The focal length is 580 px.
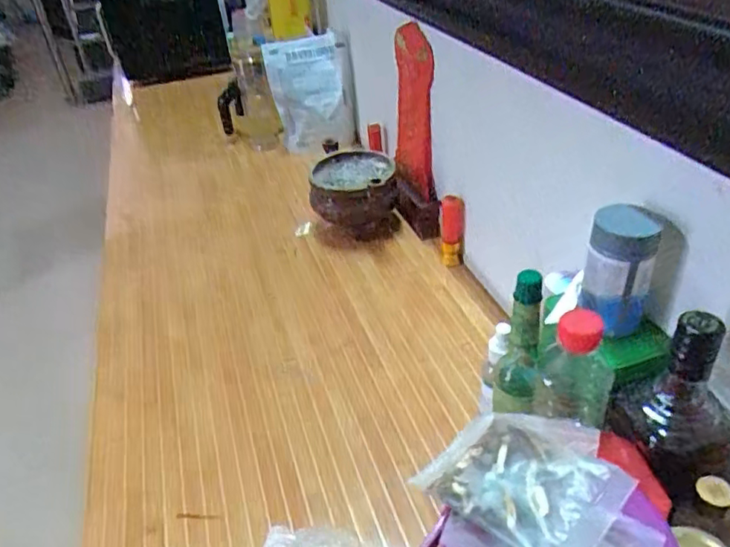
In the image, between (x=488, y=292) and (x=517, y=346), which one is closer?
(x=517, y=346)

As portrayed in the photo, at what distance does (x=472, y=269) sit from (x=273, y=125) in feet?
2.089

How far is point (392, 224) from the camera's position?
1071 millimetres

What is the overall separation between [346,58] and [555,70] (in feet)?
1.531

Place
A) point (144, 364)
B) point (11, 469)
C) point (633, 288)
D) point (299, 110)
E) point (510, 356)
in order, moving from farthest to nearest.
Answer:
point (11, 469) > point (299, 110) > point (144, 364) > point (510, 356) > point (633, 288)

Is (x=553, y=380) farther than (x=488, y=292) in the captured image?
No

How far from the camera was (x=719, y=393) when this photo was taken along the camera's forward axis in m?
0.465

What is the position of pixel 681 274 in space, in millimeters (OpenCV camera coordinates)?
(252, 1, 466)

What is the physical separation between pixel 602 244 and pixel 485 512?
0.265 metres

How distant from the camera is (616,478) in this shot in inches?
11.46

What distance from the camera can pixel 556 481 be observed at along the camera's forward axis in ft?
0.979

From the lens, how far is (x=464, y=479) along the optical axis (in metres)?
0.314

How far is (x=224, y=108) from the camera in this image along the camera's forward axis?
1.403m

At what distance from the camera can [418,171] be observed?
102.0 cm

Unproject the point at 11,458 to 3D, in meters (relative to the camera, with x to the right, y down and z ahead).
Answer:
(-1.251, 0.656, 2.067)

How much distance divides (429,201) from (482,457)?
0.722 metres

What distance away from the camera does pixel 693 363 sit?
0.429m

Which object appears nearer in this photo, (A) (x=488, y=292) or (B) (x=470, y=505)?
(B) (x=470, y=505)

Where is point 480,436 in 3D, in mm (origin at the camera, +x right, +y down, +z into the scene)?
(67, 95, 339)

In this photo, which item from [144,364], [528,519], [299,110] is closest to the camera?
[528,519]

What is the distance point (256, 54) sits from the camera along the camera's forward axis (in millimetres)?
1231

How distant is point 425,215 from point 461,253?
0.142m

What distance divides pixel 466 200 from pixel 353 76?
451mm
